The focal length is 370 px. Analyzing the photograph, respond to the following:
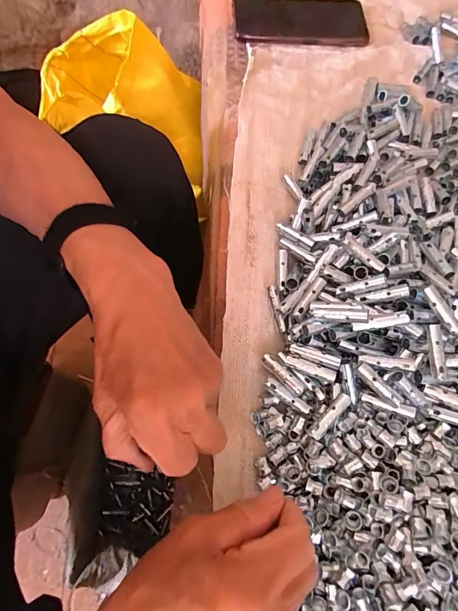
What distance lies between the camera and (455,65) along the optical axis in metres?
0.441

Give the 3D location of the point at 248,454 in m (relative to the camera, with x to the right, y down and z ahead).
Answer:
(0.016, 0.115, 0.287)

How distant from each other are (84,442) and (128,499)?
0.139m

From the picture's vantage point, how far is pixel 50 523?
2.343 feet

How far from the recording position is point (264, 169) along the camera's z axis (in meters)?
0.358

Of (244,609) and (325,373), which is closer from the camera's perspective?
(244,609)

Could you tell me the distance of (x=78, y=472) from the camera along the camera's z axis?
1.758 ft

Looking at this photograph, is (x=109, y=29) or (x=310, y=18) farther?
(x=109, y=29)

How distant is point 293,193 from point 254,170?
0.145 feet

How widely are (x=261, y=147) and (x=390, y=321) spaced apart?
0.689 ft

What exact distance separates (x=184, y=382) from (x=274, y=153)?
25.9cm

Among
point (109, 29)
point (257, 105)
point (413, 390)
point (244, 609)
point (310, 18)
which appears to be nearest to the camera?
point (244, 609)

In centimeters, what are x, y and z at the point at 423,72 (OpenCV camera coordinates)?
(23.5, -28.2, 44.4)

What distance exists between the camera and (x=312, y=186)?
0.375 metres

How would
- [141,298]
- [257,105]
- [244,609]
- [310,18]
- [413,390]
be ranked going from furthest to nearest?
[310,18]
[257,105]
[413,390]
[141,298]
[244,609]

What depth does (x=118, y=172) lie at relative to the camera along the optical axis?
1.207 ft

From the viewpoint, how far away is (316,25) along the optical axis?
1.545 ft

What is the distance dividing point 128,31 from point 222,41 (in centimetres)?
17.7

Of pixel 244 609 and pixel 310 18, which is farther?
pixel 310 18

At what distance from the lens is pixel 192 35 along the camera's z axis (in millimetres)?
750

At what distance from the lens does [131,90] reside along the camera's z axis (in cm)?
54.2

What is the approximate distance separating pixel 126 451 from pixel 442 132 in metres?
0.448

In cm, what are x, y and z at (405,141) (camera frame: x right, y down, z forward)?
(19.1, -17.8, 39.8)
